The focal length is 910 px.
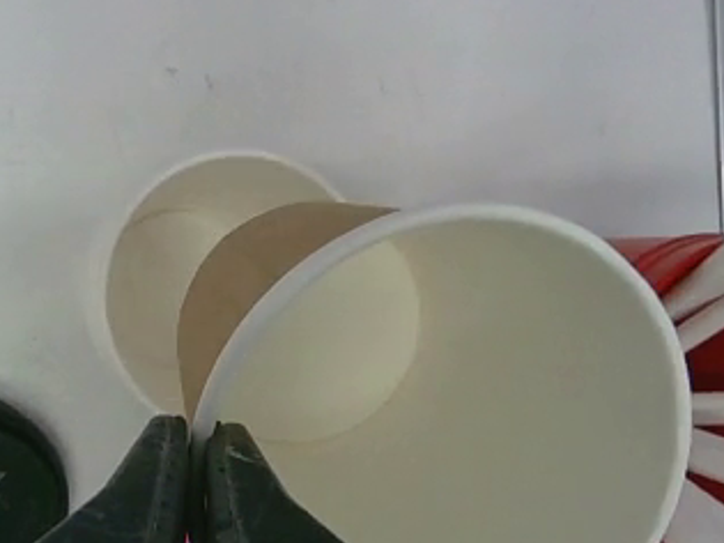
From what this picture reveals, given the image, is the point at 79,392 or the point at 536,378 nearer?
the point at 536,378

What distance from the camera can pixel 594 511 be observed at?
0.178m

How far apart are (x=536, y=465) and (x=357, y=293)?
62 millimetres

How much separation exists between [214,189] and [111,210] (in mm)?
46

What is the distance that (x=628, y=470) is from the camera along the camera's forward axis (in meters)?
0.174

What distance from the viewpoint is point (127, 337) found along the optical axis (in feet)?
1.220

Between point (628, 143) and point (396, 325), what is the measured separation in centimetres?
28.0

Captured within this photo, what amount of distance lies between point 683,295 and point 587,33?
0.646ft

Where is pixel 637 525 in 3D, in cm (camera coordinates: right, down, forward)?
(4.9, 4.6, 16.9)

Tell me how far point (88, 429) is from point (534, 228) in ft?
0.872

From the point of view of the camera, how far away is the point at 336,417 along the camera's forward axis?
233 mm

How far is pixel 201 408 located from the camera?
13.3 cm

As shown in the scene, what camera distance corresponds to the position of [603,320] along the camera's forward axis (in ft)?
0.564

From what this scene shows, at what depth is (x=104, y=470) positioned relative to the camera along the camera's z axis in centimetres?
36.9

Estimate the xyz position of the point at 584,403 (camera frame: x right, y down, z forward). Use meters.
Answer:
(0.043, 0.026, 0.185)

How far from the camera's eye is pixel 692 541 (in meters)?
0.302

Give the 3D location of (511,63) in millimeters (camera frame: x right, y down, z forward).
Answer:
(68, -97, 446)

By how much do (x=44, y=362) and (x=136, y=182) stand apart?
84mm

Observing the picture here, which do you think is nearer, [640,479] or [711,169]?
[640,479]

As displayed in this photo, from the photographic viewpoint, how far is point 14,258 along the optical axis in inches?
13.84

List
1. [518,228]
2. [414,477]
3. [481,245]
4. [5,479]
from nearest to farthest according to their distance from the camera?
[518,228], [481,245], [414,477], [5,479]

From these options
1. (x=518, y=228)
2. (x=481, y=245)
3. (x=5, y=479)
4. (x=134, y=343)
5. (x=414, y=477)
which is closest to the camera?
(x=518, y=228)
